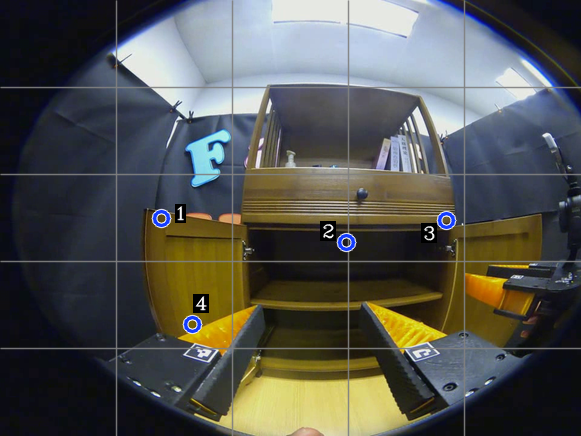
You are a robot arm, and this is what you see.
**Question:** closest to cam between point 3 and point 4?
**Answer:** Between point 3 and point 4, the one closer to the camera is point 4.

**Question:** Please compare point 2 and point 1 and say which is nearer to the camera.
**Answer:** Measured from the camera, the closer of point 2 and point 1 is point 1.

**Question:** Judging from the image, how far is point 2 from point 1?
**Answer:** The distance of point 2 from point 1 is about 66.1 cm.

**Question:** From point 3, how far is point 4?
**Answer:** The real-world distance between point 3 and point 4 is approximately 59.9 cm.

